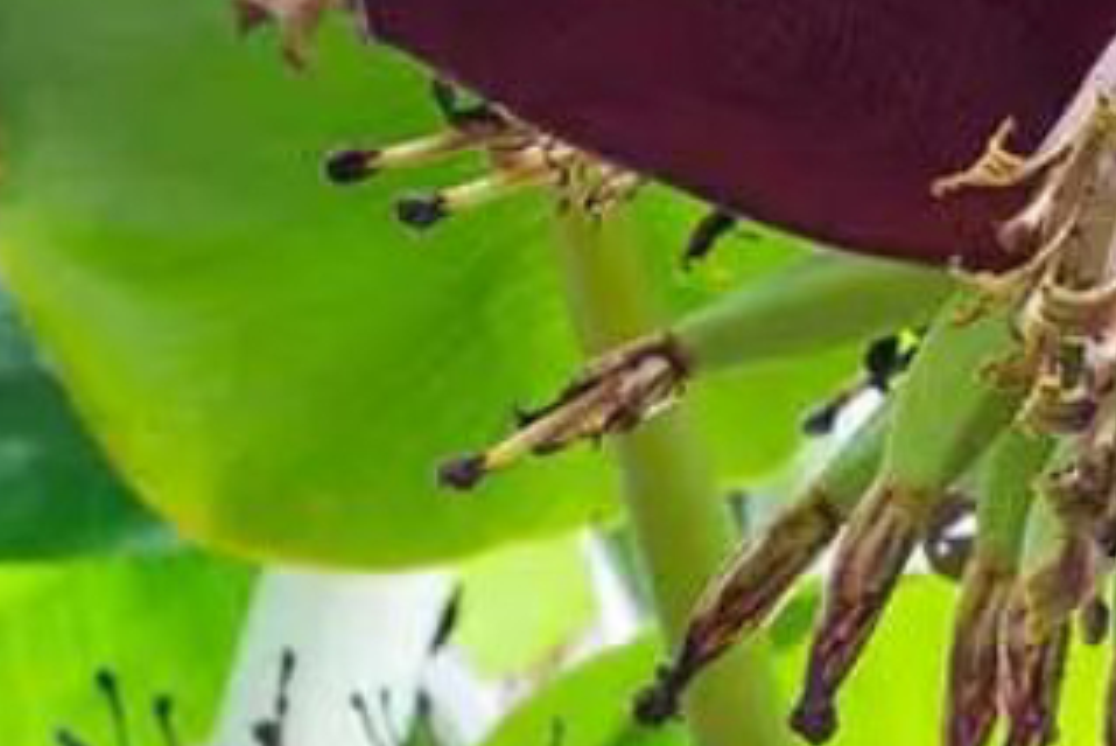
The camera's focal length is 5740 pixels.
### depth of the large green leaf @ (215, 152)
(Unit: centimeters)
150.7

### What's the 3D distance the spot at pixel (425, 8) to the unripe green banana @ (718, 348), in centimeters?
10.7

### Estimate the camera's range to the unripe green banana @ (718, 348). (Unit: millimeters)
1027

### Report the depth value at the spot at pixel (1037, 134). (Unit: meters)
0.970

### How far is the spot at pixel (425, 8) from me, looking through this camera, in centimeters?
94.6

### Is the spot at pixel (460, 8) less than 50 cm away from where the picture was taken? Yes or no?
No

